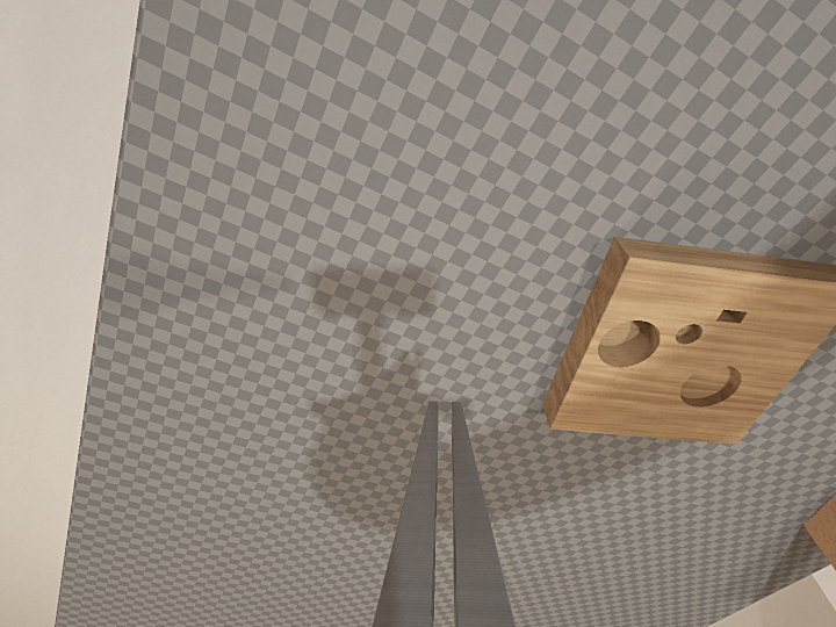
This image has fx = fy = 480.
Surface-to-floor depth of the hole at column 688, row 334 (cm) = 0.8
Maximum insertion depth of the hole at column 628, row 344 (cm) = 2.0
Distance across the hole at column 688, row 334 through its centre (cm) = 1.4
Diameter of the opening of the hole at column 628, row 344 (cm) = 3.5
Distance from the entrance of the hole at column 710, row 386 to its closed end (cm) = 0.7
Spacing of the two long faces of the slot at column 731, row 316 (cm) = 0.8
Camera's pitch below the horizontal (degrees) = 54
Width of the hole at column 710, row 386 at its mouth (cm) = 3.6
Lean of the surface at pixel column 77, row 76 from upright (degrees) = 90
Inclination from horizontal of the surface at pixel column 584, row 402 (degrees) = 0
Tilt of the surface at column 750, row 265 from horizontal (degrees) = 90
